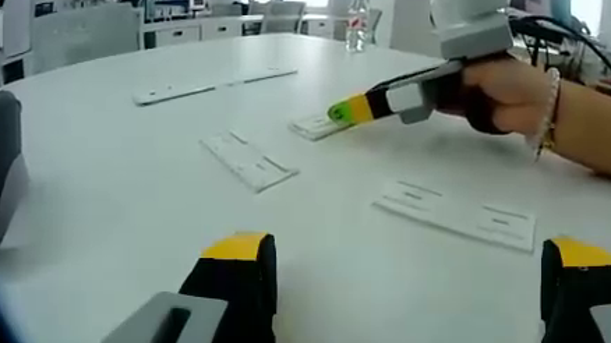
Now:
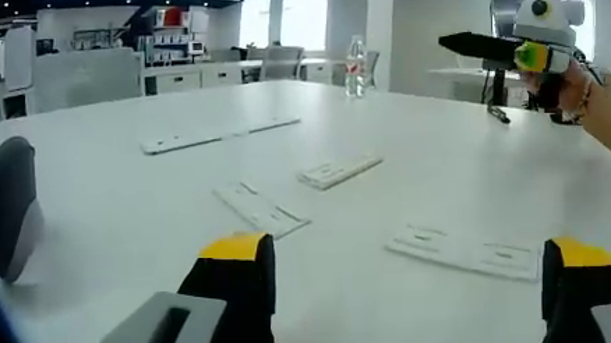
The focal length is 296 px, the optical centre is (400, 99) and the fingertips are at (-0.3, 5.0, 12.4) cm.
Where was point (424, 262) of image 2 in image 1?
[416, 222]
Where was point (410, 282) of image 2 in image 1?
[399, 243]
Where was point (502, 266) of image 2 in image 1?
[496, 233]
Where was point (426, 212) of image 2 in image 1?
[418, 170]
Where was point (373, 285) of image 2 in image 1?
[359, 244]
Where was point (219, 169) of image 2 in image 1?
[210, 119]
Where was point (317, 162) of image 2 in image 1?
[310, 112]
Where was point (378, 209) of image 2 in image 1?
[370, 163]
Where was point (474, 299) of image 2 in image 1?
[467, 264]
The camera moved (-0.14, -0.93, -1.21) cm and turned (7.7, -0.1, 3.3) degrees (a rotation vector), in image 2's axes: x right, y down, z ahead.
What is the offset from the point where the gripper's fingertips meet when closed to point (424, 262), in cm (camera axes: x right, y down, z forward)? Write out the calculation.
Match in image 1: (416, 222)
Lens distortion: too large to triangulate
Depth ≈ 17.3 cm
Right of the camera ≈ 1.6 cm
Down from the camera ≈ 10.7 cm
Offset = (right, down, depth) - fingertips = (1.6, 10.7, 17.3) - (-0.3, 5.0, 12.4) = (1.9, 5.7, 4.9) cm
Between the fingers? no
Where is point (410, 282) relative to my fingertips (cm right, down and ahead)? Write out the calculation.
Match in image 1: (399, 243)
Lens distortion: too large to triangulate
Depth ≈ 15.3 cm
Right of the camera ≈ 0.6 cm
Down from the camera ≈ 11.0 cm
Offset = (right, down, depth) - fingertips = (0.6, 11.0, 15.3) - (-0.3, 5.0, 12.4) = (0.9, 6.0, 2.9) cm
Between the fingers? no
